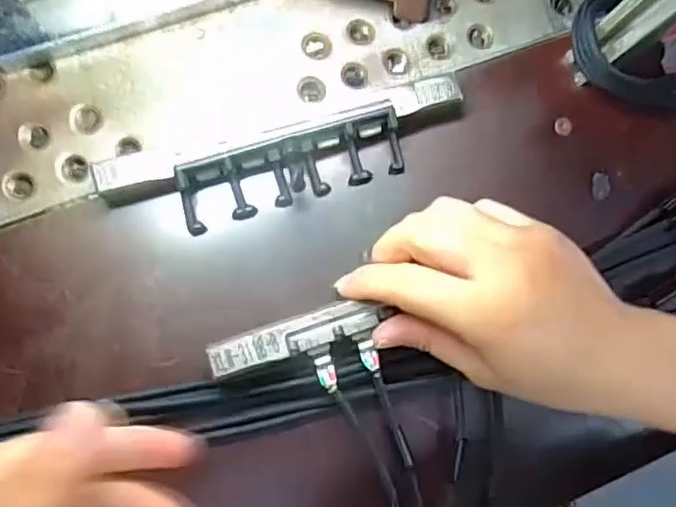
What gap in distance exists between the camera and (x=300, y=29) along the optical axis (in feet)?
0.987

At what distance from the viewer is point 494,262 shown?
0.236m

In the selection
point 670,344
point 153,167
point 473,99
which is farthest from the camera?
point 473,99

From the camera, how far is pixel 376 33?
0.303m

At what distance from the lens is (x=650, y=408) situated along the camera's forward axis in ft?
0.766

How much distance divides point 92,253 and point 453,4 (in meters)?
0.226

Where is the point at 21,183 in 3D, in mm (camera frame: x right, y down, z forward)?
(-149, -33, 282)

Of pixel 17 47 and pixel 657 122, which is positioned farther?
pixel 657 122

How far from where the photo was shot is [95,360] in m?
0.277

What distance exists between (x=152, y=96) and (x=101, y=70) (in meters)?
0.027

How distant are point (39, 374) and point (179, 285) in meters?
0.074

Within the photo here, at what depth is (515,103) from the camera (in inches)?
11.90

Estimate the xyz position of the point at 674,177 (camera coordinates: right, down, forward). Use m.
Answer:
(0.182, -0.041, 0.303)

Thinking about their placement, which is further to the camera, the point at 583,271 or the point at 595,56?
the point at 595,56

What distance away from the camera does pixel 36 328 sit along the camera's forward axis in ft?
0.906

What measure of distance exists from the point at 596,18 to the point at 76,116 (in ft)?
0.851

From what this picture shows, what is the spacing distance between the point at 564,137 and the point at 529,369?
0.139 meters

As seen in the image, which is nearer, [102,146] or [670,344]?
[670,344]

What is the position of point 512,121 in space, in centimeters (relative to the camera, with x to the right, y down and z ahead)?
(9.2, -7.0, 29.9)

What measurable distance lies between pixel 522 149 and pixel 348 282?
0.391 feet

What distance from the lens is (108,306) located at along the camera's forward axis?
27.9 centimetres

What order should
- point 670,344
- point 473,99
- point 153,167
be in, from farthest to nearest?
point 473,99, point 153,167, point 670,344

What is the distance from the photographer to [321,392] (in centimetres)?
27.1
